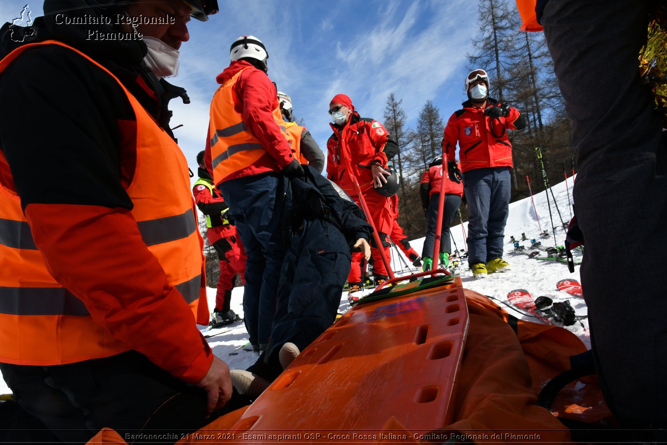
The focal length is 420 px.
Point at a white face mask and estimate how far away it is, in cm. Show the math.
Location: (161, 57)
Opposite edges: (146, 36), (173, 74)
Apparent size = sqrt((173 - 146)^2 + (74 - 36)^2) = 47 px
True size ≈ 13.9 cm
Distance = focal length * true size / apparent size = 420 * 13.9 / 47 = 124.2 cm
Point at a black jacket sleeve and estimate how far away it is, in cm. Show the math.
Location: (343, 210)
Opposite edges: (309, 166), (367, 240)
Apparent size = sqrt((367 - 309)^2 + (240 - 166)^2) = 94 px
True size ≈ 45.0 cm
Distance = focal length * true size / apparent size = 420 * 45.0 / 94 = 201.1 cm
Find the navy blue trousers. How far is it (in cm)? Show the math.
Location: (258, 247)
Opposite edges: (253, 176), (265, 343)
Apparent size = sqrt((265 - 253)^2 + (343 - 176)^2) = 167 px
True size ≈ 82.1 cm
Distance = focal length * true size / apparent size = 420 * 82.1 / 167 = 206.5 cm
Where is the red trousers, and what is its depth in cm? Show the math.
Location: (383, 230)
Opposite edges: (359, 281), (380, 194)
Apparent size = sqrt((380 - 359)^2 + (281 - 194)^2) = 89 px
True size ≈ 82.4 cm
Distance = focal length * true size / apparent size = 420 * 82.4 / 89 = 388.9 cm
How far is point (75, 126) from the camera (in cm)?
91.7
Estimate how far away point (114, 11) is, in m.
1.100
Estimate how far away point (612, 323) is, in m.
0.873
